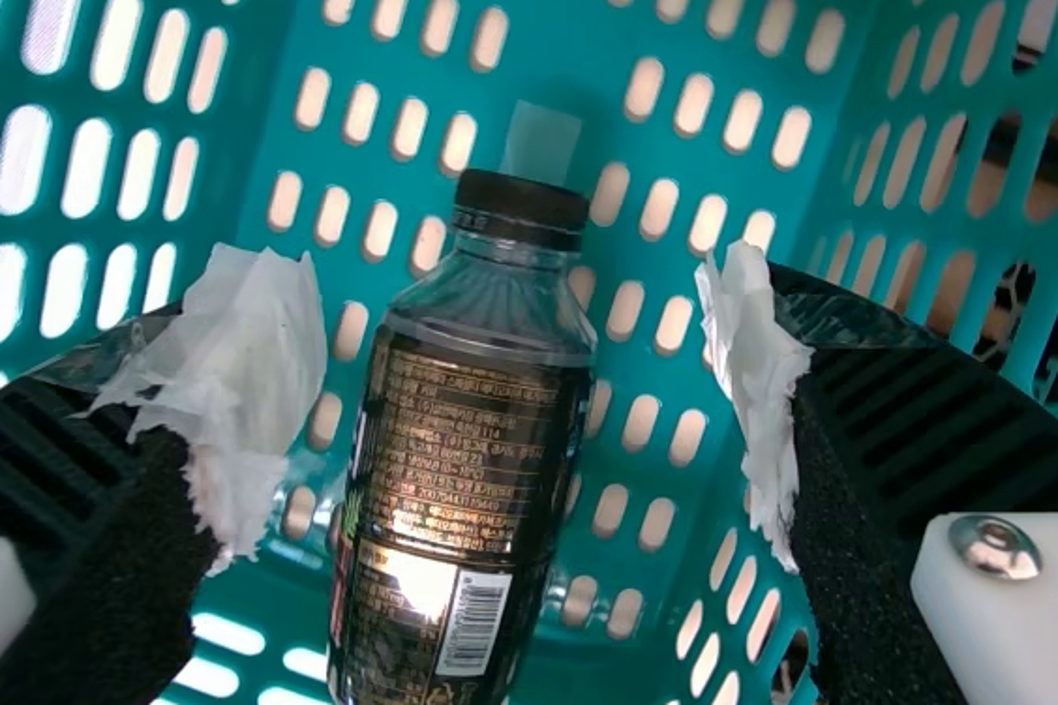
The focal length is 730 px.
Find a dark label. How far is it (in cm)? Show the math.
Pixel: (464, 439)
Endpoints: (343, 521), (549, 563)
Apparent span = √((549 − 343)² + (563 − 521)²) = 210 px
Physical span ≈ 6.1 cm
Distance = focal length × physical span / apparent span = 730 × 6.1 / 210 = 21.2 cm
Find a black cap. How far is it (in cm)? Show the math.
Pixel: (498, 205)
Endpoints: (457, 197), (586, 223)
Apparent span = √((586 − 457)² + (223 − 197)²) = 132 px
Physical span ≈ 3.8 cm
Distance = focal length × physical span / apparent span = 730 × 3.8 / 132 = 21.0 cm
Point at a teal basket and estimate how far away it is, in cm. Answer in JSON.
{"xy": [252, 45], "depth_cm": 23.4}
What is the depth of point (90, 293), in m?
0.203
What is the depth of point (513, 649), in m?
0.217
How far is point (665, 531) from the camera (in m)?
0.274
